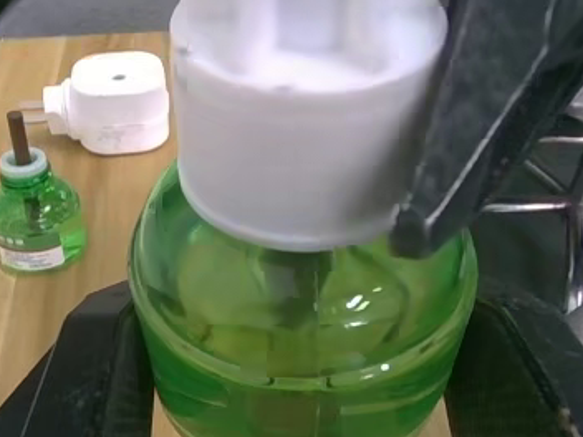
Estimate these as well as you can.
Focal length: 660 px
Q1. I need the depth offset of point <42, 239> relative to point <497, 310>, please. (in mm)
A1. 223

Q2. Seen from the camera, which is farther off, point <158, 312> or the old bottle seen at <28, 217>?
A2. old bottle seen at <28, 217>

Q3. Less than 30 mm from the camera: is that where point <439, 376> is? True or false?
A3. false

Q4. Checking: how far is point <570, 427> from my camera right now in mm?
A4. 62

